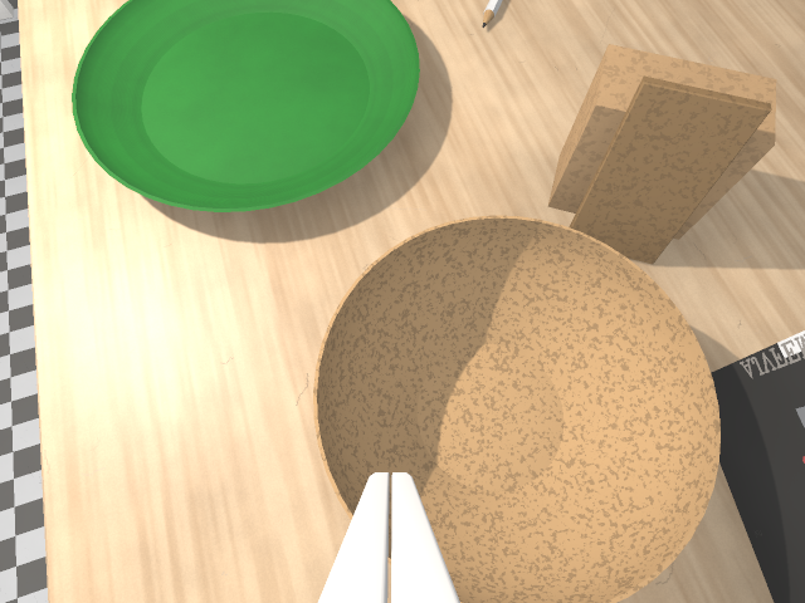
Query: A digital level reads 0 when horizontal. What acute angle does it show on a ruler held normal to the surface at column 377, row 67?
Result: 65 deg.
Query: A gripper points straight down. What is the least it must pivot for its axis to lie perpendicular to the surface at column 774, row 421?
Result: 90 deg.
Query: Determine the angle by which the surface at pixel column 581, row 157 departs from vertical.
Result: 0 deg.
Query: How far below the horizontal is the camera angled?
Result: 67 deg.
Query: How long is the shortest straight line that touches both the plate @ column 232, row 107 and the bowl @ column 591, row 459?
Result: 68 mm.
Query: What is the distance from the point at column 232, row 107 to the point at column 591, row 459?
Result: 273 mm.
